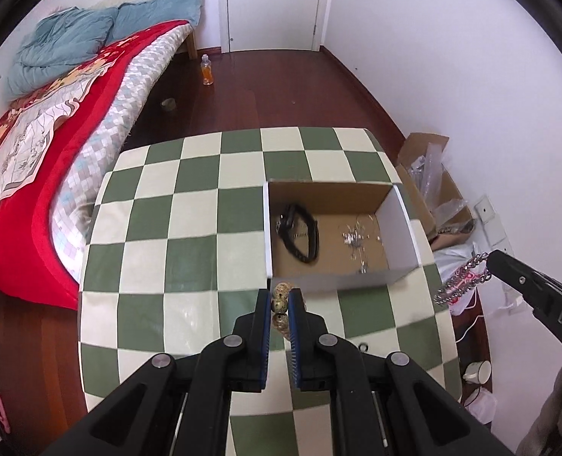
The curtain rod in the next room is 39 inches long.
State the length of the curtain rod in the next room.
39 inches
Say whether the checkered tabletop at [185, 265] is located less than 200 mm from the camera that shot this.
no
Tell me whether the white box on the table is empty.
No, there are items inside the white box.
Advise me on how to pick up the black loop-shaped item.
Grip one side of the loop and lift gently.
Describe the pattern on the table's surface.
It has a checkered pattern of green and off-white squares.
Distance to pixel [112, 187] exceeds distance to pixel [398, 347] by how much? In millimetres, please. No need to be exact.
around 93 mm
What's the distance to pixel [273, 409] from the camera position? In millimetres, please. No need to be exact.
around 215 mm
